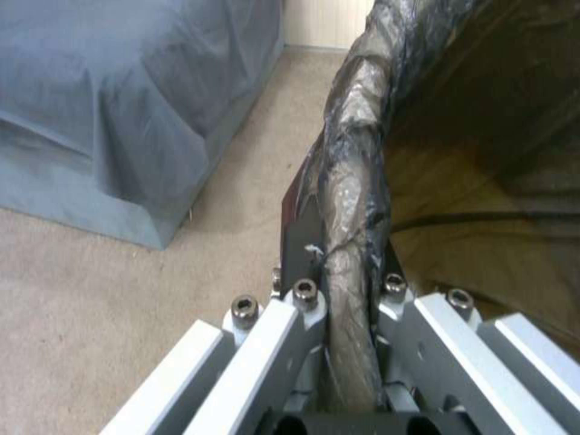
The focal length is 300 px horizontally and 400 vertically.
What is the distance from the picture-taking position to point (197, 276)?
0.537 metres

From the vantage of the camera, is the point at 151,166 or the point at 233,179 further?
the point at 233,179

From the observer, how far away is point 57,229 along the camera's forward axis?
2.063 feet

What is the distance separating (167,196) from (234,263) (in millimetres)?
148

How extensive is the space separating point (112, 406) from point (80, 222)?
12.68 inches

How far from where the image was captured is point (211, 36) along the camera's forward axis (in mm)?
523

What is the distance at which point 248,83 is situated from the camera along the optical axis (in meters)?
0.671

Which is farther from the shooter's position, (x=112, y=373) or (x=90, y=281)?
(x=90, y=281)

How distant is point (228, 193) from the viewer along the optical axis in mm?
658

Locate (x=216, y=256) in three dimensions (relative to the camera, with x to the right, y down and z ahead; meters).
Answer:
(-0.140, 0.047, 0.560)

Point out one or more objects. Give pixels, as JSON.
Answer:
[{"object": "trash bin", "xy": [356, 181]}, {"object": "crinkled dark liner bag", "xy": [484, 181]}]

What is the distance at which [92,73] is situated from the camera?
365 mm

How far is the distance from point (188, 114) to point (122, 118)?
11.0cm

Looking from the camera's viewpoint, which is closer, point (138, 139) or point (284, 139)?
point (138, 139)

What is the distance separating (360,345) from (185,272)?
0.498m

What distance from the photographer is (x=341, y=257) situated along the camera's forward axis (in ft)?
0.349

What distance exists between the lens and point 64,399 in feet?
1.407

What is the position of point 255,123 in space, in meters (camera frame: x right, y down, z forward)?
(-0.097, -0.204, 0.813)
